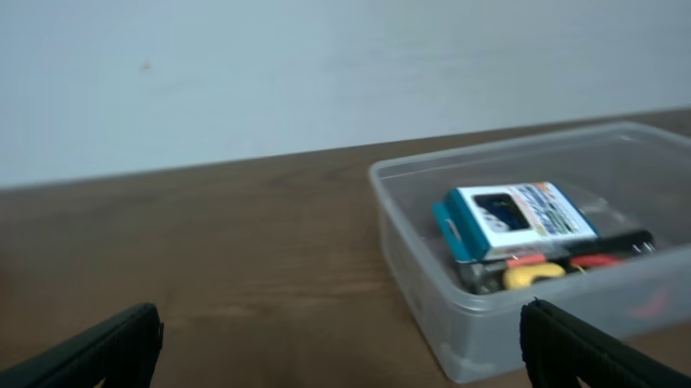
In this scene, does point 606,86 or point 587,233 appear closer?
point 587,233

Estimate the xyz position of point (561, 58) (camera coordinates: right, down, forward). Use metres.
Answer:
(0.367, -0.234, 0.596)

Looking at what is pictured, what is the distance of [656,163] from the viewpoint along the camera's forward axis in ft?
1.14

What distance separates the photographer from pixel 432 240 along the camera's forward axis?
0.38 metres

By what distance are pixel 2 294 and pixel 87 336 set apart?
422 mm

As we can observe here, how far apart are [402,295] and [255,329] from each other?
133 mm

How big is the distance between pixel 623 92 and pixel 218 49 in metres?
0.71

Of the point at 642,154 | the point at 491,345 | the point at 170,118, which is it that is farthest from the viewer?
the point at 170,118

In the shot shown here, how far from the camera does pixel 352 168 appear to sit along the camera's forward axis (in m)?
0.55

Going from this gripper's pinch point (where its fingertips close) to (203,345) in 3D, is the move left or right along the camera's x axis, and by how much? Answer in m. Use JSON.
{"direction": "left", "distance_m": 0.119}

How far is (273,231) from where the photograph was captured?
0.42m

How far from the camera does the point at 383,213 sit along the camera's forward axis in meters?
0.31

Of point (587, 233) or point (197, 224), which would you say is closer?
point (587, 233)

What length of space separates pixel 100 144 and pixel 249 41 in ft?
0.97

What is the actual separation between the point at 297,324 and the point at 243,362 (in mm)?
52

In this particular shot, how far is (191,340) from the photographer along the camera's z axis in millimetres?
294

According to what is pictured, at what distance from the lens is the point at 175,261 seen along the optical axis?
38.4cm

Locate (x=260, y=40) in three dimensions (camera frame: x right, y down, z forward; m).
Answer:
(-0.127, -0.226, 0.510)

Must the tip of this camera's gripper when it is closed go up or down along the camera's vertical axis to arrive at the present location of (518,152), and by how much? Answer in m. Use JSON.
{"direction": "up", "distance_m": 0.078}

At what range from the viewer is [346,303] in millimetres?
320

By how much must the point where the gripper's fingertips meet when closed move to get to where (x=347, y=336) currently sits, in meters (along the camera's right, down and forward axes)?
(0.000, 0.084, 0.194)

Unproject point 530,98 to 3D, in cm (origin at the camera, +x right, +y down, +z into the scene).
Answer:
(32.7, -17.2, 62.4)

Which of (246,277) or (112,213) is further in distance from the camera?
(112,213)

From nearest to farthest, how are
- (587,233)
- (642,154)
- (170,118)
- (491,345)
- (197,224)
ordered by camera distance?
(491,345) < (587,233) < (642,154) < (197,224) < (170,118)

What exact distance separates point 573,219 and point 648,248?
7.5cm

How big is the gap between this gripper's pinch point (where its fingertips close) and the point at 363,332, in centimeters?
21.2

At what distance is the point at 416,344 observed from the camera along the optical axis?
0.913ft
